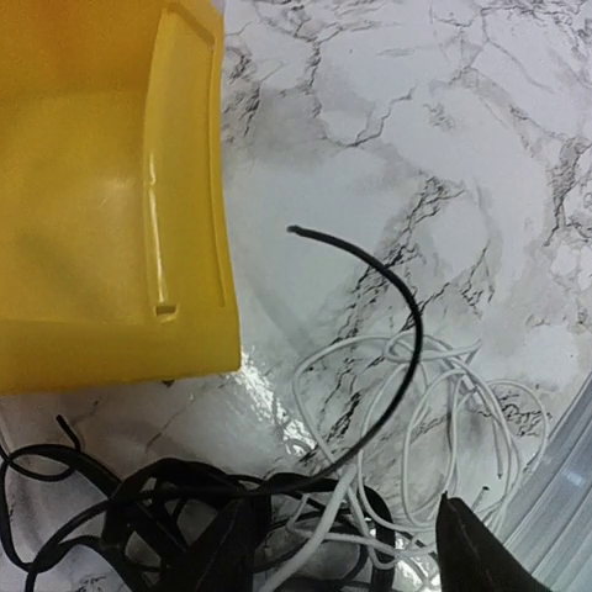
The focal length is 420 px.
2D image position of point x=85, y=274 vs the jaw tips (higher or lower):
higher
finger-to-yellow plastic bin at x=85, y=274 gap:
0.105 meters
